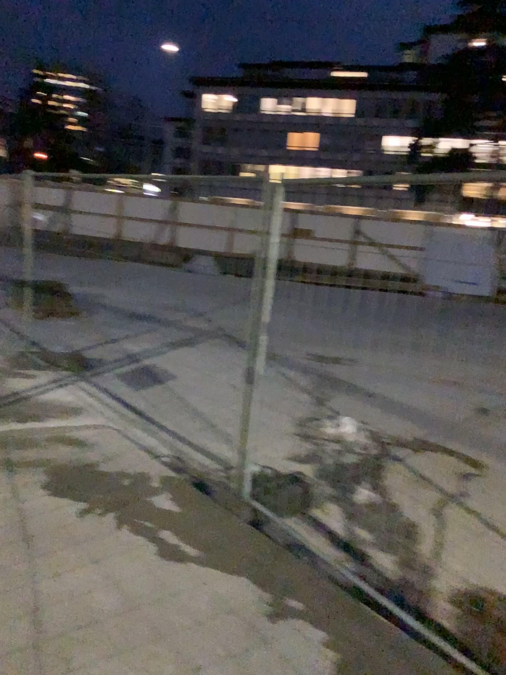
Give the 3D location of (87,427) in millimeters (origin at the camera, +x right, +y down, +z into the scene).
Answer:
(-1275, 749, 4324)

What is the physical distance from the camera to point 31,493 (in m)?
3.18

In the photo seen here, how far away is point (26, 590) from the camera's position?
2268mm

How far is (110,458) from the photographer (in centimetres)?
375

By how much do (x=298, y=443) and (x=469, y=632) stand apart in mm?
2044

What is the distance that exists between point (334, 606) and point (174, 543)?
0.82 meters

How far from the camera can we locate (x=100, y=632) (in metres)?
2.05

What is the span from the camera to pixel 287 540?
114 inches

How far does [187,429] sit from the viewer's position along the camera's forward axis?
4363mm

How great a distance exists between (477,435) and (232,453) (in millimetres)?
2214

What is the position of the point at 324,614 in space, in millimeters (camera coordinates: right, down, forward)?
(296, 1166, 2297)

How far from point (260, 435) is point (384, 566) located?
1737 millimetres

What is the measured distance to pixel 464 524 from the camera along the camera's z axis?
11.3 feet

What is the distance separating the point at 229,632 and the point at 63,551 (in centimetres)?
93

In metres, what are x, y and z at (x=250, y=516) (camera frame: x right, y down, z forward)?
(-0.01, 1.03, 3.08)

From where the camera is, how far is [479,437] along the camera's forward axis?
4.76 m

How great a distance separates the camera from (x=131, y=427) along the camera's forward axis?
440 centimetres
